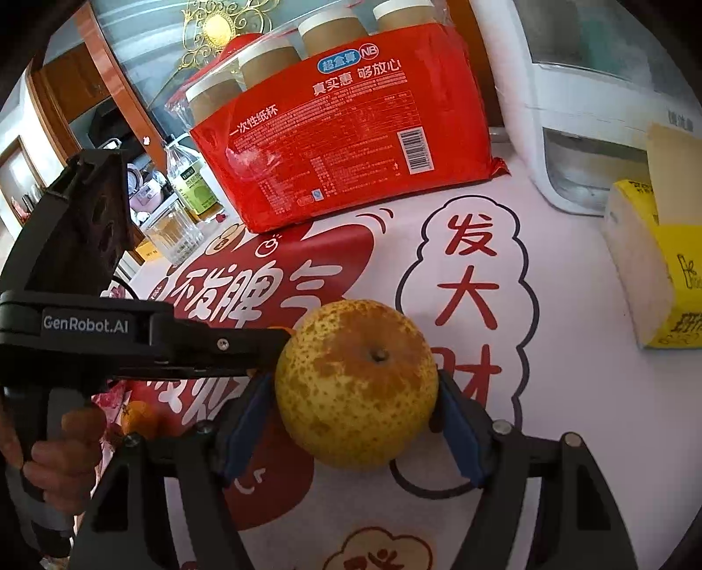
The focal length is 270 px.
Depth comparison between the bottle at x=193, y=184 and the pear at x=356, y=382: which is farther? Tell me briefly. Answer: That would be the bottle.
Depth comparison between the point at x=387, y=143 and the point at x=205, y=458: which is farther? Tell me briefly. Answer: That would be the point at x=387, y=143.
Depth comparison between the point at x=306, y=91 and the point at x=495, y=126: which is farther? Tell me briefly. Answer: That would be the point at x=495, y=126.
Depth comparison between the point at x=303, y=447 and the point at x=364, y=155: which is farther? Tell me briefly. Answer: That would be the point at x=364, y=155.
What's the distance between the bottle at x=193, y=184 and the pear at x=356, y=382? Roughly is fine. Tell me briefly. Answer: Looks like 496mm.
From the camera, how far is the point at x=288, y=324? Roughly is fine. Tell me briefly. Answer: Somewhere near 190mm.
